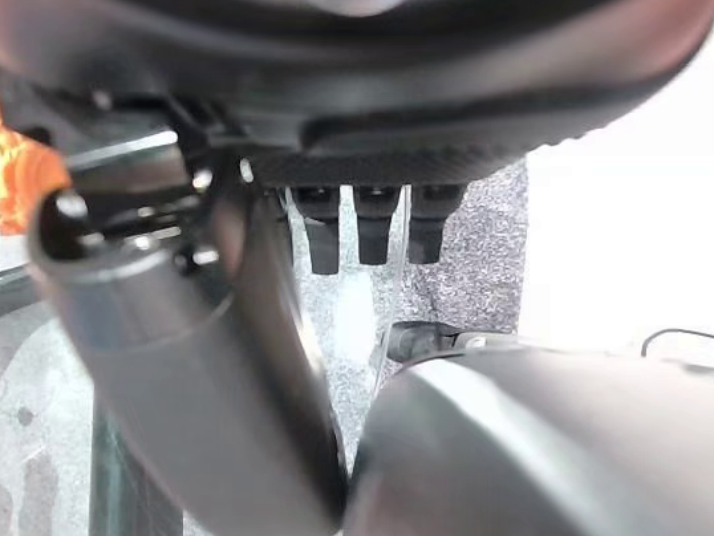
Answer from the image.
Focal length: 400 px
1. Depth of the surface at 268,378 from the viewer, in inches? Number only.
2.5
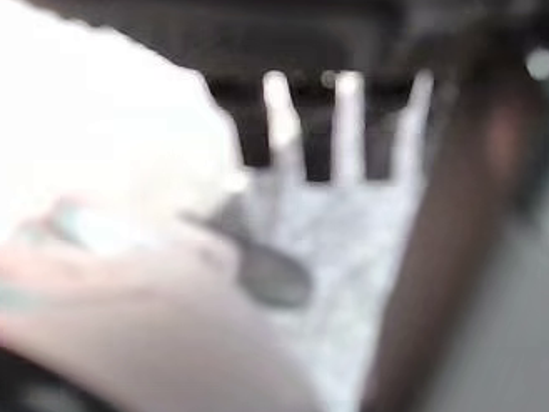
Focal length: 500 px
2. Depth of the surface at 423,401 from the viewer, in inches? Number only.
3.0
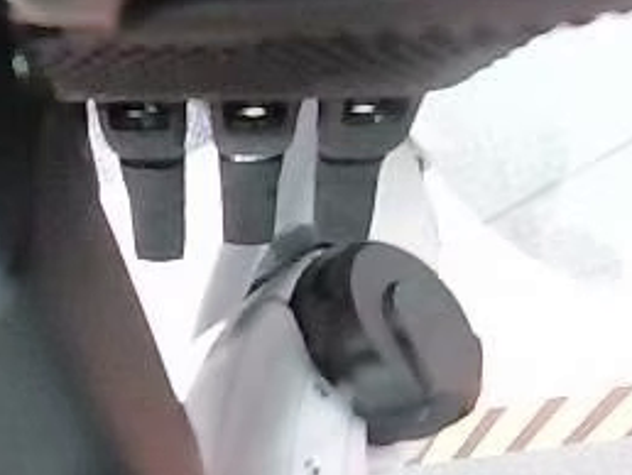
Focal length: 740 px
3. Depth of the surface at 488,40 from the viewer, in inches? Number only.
3.1
